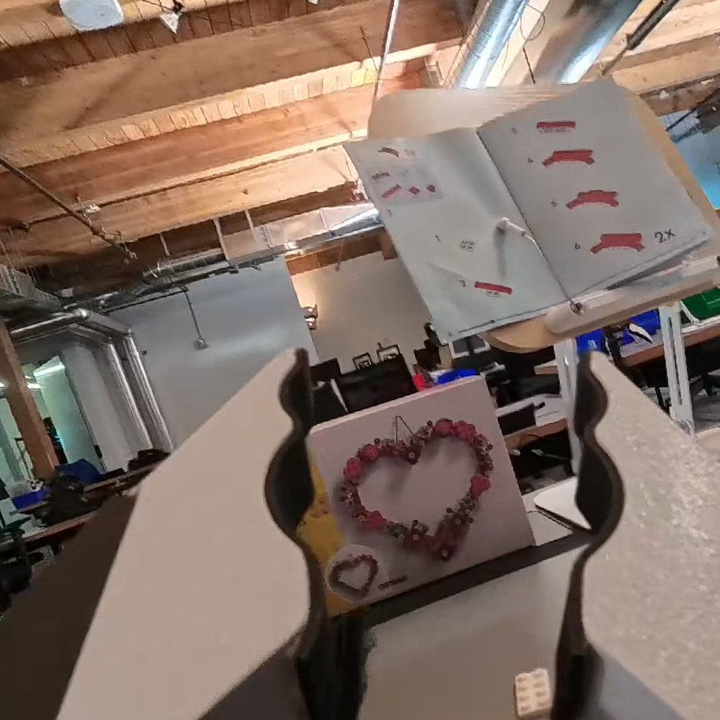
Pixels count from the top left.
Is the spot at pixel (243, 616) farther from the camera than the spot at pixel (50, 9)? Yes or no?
no
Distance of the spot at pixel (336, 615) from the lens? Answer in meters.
~0.465 m
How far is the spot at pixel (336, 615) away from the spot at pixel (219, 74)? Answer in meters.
~4.717 m
